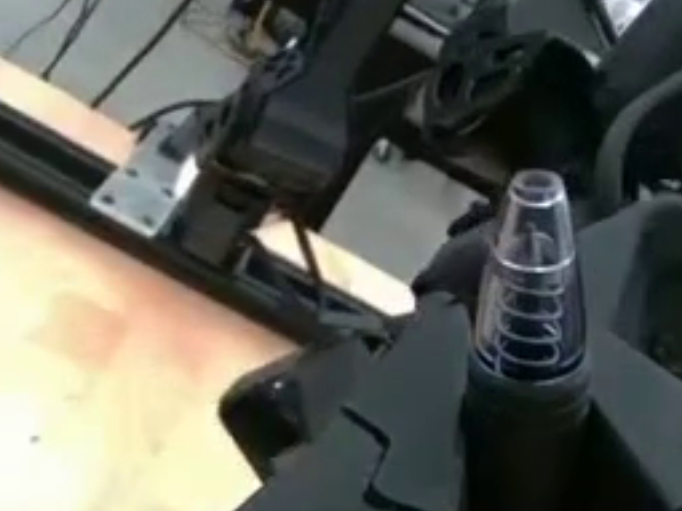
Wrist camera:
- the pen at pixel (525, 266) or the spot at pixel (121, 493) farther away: The spot at pixel (121, 493).
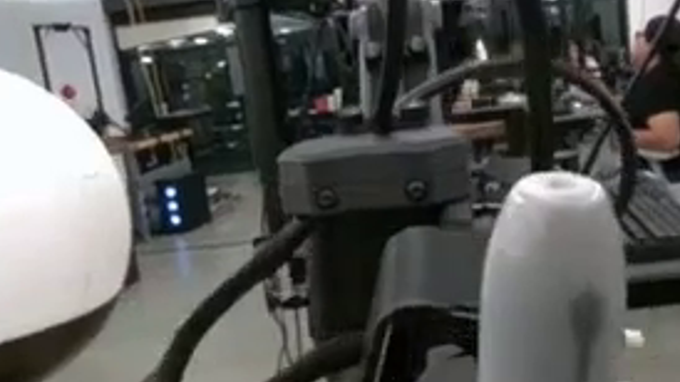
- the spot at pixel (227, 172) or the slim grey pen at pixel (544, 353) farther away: The spot at pixel (227, 172).
